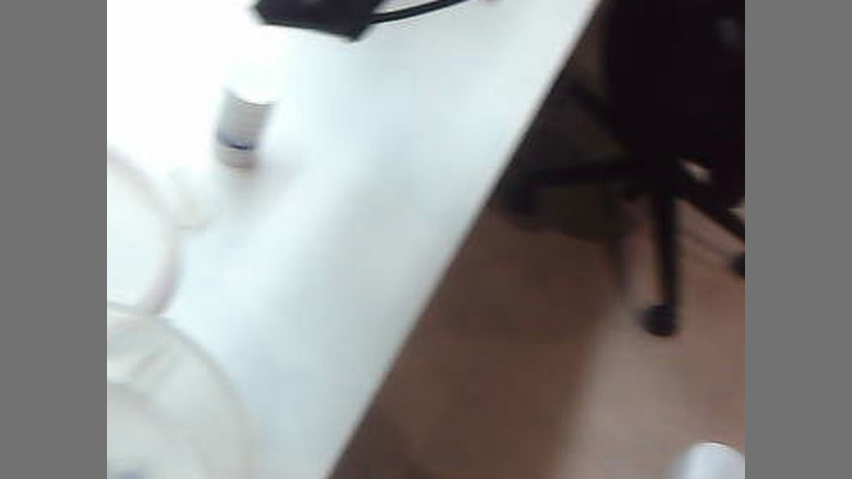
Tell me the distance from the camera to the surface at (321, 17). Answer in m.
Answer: 0.35
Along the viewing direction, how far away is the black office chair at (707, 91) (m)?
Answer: 1.40
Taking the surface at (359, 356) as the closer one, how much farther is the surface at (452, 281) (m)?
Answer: 1.07
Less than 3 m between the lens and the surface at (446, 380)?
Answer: Yes.
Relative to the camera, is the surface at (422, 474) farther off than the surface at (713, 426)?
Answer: No.
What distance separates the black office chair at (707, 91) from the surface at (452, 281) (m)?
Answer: 0.58
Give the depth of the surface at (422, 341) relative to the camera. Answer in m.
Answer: 1.45
